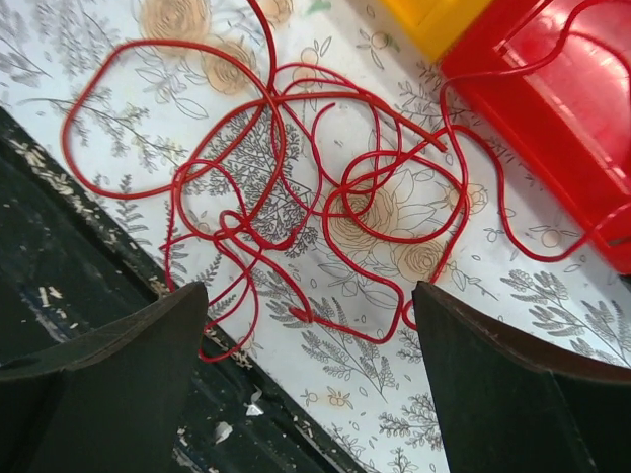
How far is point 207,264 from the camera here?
235mm

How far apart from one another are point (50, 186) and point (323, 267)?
19.3 cm

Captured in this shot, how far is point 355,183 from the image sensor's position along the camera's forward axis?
0.696 feet

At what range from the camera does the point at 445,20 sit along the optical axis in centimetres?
15.4

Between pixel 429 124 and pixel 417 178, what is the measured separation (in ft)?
0.091

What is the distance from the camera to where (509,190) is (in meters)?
0.199

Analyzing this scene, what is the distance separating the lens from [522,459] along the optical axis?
0.073m

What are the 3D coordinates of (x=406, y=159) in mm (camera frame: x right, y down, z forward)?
(47, -40, 206)

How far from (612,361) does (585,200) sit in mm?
99

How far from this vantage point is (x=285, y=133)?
21.4cm

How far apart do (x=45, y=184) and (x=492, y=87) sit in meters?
0.272

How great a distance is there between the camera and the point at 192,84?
8.66 inches

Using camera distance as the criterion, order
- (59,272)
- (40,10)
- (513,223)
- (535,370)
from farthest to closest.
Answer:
(59,272), (40,10), (513,223), (535,370)

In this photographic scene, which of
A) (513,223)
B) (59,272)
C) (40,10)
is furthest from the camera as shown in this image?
(59,272)

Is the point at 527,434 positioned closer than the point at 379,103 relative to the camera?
Yes

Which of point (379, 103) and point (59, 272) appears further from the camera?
point (59, 272)

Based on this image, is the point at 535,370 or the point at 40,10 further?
the point at 40,10

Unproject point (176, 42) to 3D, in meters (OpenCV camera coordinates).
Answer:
(-0.076, -0.107, 0.218)

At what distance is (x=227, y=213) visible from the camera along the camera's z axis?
0.228 meters

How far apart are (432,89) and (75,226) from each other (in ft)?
0.764

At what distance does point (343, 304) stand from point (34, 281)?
0.208 metres

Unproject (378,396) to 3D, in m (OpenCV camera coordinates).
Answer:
(0.036, 0.093, 0.229)

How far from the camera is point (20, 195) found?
258mm
